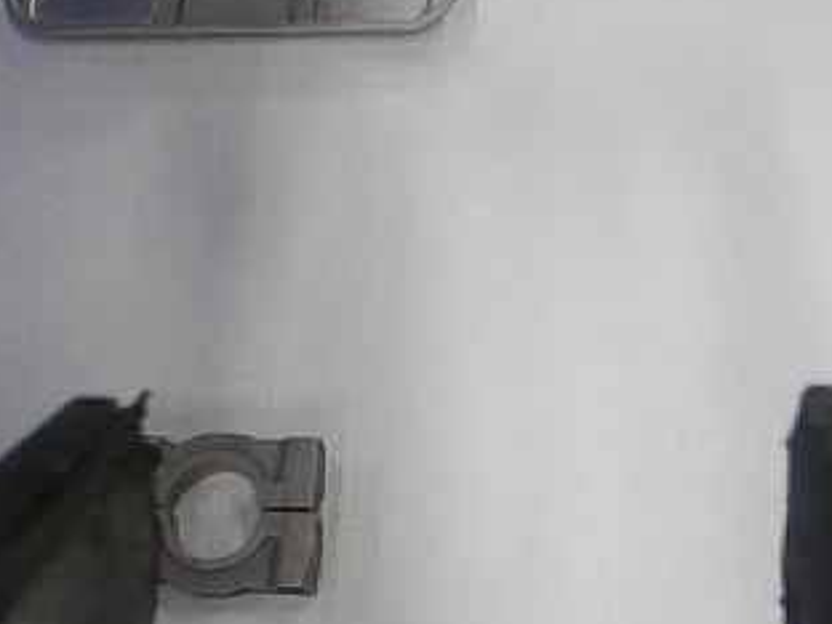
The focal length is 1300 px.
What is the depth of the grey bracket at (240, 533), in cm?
33.1
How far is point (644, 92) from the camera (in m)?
0.401
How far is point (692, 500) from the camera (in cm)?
33.9
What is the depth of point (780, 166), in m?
0.385
